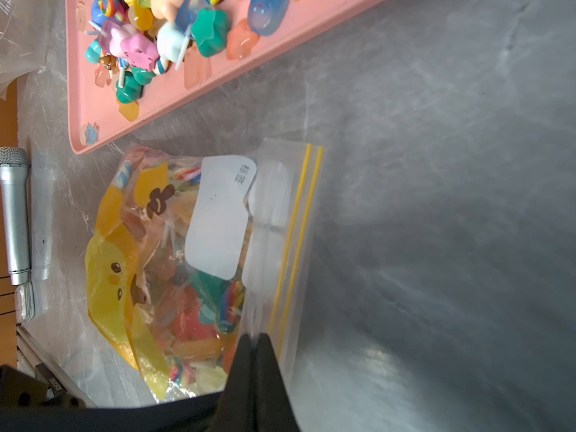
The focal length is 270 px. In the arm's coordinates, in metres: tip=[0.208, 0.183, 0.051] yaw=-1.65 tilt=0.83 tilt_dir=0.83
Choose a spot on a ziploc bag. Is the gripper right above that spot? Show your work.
Ziploc bag: at (212, 221)
Where the gripper would land: (313, 312)
Offset right in the image ≈ -0.043 m
Offset up in the image ≈ 0.040 m
Image right, in the arm's axes = (cos(yaw), sin(yaw)) = (cos(-1.65), sin(-1.65)) = (-0.079, -0.997)
Image up, in the arm's axes = (-sin(yaw), cos(yaw)) = (0.997, -0.079)
Move = offset right × image right + offset up × image up = -0.043 × (-0.079, -0.997) + 0.040 × (0.997, -0.079) = (0.043, 0.040) m
Goal = tip + move = (0.208, 0.183) + (0.043, 0.040) = (0.251, 0.223) m
Length of the move = √(0.043² + 0.040²) = 0.059 m
Lined up (within 0.02 m)? 0.059 ≥ 0.02, so no
